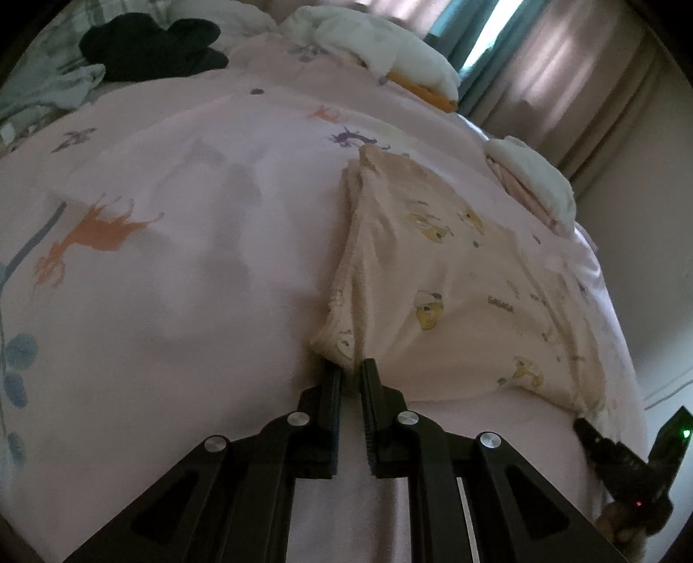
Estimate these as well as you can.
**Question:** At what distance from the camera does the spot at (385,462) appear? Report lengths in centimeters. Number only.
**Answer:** 6.4

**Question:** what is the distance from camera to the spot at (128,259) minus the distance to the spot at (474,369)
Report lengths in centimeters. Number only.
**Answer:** -3.9

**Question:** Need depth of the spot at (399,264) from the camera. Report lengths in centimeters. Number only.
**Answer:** 16.0

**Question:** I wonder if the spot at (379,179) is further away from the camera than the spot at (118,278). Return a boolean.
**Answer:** True

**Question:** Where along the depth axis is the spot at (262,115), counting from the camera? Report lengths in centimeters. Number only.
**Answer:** 26.7

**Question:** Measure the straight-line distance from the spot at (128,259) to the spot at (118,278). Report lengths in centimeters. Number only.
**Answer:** 1.2

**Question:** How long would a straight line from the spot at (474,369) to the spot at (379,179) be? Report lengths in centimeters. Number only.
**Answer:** 14.9

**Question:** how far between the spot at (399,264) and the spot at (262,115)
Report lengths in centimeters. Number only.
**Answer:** 25.3

